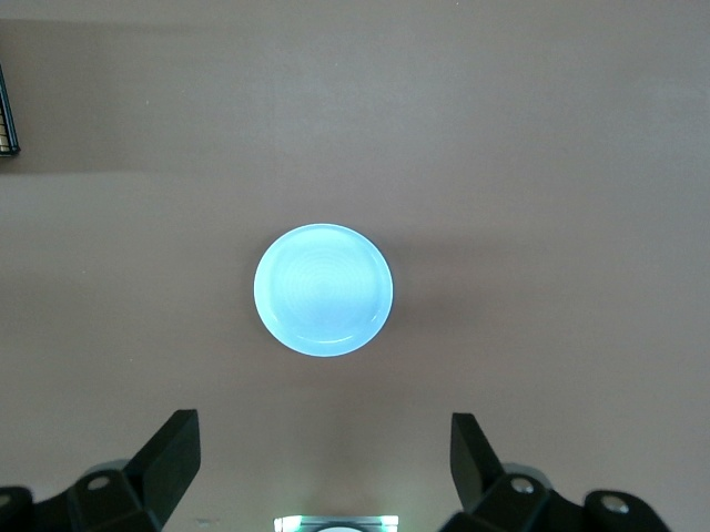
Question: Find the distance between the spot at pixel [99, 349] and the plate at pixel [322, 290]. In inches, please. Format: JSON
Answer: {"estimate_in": 13.2}

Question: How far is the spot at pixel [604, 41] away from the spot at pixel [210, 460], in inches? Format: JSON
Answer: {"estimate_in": 31.3}

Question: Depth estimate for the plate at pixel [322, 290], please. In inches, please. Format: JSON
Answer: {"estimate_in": 23.4}

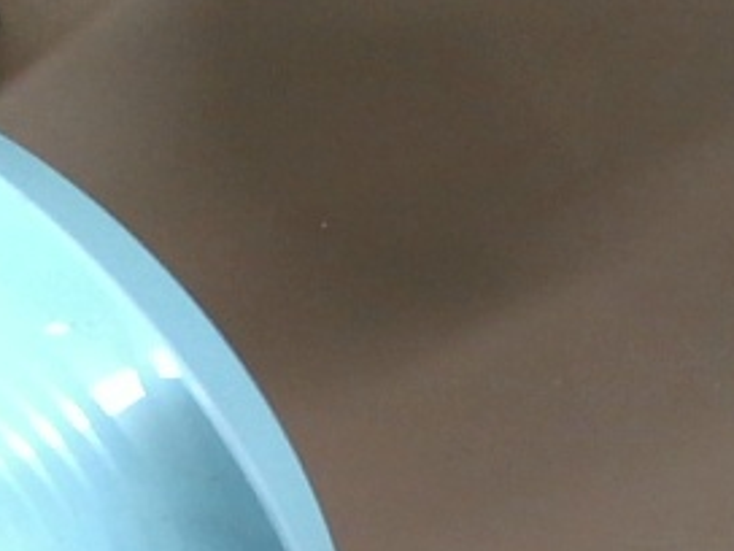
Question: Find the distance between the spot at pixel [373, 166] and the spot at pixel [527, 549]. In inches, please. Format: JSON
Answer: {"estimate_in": 9.6}

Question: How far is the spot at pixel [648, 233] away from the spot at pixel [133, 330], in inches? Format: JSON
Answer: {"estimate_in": 14.0}

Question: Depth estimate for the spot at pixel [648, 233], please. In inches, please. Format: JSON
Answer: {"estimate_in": 18.6}

